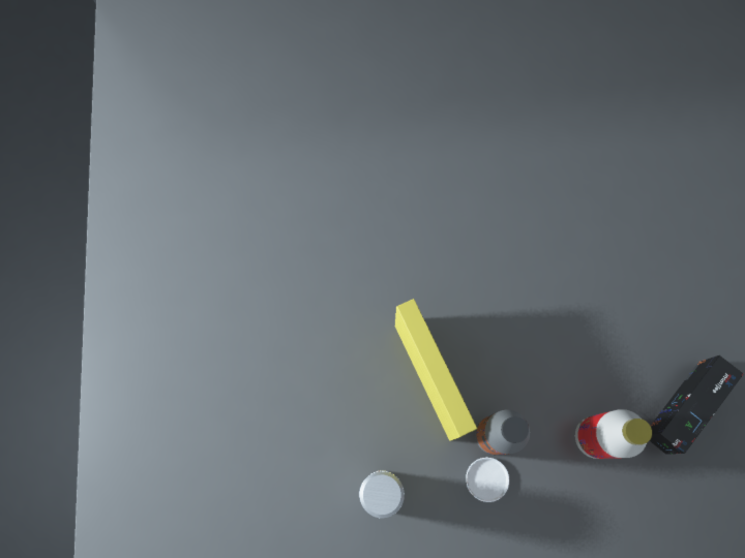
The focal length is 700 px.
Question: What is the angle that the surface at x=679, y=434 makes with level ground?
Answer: 0°

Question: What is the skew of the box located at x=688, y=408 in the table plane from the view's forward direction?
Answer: 44°

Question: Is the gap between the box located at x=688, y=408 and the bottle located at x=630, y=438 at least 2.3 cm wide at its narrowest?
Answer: yes

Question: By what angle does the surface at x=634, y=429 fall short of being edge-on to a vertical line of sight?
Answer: 90°

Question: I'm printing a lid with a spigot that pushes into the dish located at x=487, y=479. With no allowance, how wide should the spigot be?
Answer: 5.6 cm

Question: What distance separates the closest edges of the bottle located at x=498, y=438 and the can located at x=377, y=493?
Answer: 11.9 cm

